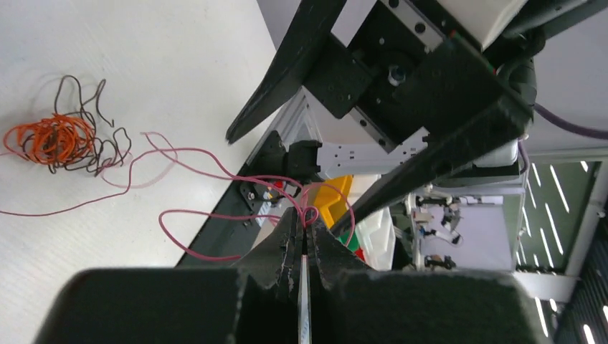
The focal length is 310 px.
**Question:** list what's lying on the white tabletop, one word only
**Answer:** wires

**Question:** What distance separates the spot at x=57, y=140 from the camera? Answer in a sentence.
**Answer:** The spot at x=57, y=140 appears at a camera distance of 29.2 cm.

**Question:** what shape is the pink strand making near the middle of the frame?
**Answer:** loose, curvy loops

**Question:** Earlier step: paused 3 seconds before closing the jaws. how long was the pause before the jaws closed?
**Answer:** 3 seconds

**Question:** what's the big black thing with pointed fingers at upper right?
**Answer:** another robot's gripper

